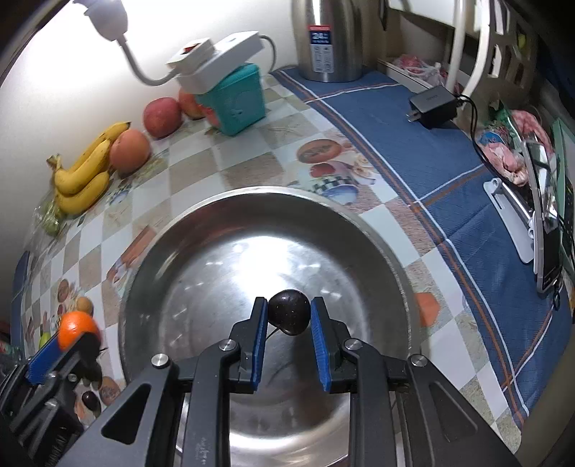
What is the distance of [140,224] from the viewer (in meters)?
0.23

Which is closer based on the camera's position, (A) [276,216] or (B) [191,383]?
(B) [191,383]

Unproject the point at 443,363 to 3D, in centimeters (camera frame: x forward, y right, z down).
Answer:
(12.4, 12.6, 9.3)

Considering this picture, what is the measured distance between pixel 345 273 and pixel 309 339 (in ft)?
0.19

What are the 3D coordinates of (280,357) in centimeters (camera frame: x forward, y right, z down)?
(15.1, -0.4, 8.4)

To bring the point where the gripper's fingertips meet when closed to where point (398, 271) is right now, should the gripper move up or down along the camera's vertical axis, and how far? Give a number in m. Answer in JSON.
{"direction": "up", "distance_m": 0.020}

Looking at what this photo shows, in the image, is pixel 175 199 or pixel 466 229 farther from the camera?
pixel 175 199

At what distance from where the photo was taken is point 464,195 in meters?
0.18

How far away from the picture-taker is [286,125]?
259mm

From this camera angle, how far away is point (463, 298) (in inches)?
5.58

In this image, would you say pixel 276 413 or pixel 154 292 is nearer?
pixel 276 413

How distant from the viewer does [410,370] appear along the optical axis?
5.8 cm

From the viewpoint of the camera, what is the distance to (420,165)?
20.5cm

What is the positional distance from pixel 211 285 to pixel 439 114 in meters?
0.35

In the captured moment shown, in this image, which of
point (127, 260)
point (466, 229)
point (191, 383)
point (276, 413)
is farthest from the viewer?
point (127, 260)

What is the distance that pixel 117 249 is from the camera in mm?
220

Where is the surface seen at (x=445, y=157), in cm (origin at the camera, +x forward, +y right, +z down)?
(20.6, 19.9, -11.2)

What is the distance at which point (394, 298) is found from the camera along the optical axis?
134 millimetres

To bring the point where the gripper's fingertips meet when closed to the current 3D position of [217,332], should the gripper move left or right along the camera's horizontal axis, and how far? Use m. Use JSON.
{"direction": "left", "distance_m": 0.057}

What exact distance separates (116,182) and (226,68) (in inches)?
10.30

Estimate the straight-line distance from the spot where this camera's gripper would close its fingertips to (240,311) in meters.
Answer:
0.06

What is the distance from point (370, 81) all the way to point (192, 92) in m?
0.32

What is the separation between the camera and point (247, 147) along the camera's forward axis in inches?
9.85

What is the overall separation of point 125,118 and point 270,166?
0.35 meters

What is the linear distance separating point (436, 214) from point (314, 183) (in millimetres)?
127

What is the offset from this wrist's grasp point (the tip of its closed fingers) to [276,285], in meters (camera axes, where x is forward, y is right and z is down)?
(0.046, -0.009, -0.006)

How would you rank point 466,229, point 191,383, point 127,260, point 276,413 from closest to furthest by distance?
point 191,383
point 276,413
point 466,229
point 127,260
